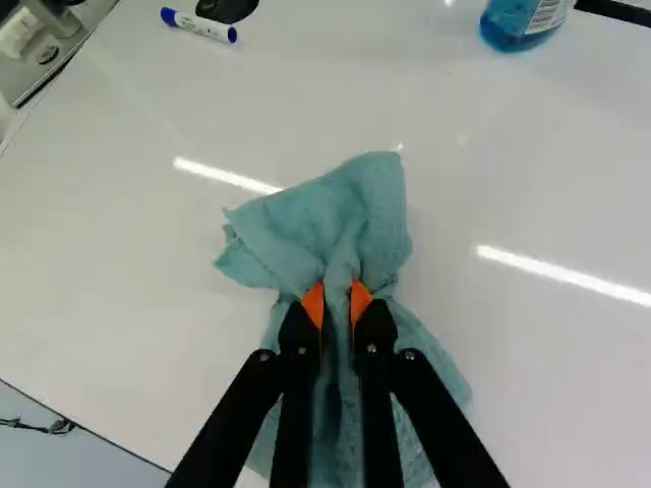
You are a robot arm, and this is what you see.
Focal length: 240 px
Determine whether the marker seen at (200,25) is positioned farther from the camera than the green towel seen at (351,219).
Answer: yep
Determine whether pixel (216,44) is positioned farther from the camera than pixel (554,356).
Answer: yep
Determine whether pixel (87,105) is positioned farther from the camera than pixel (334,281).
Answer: yep
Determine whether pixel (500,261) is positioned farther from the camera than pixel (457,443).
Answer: yep
